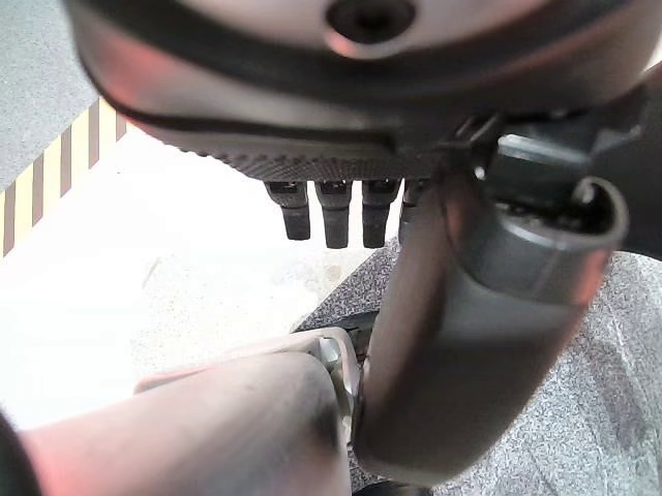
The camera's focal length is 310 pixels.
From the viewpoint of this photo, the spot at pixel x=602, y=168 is 102 mm away.
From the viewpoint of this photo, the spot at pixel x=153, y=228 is 512 mm away.
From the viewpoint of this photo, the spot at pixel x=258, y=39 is 45 mm away.
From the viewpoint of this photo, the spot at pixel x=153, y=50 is 46 mm away.
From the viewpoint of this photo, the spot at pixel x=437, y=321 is 67 mm away.
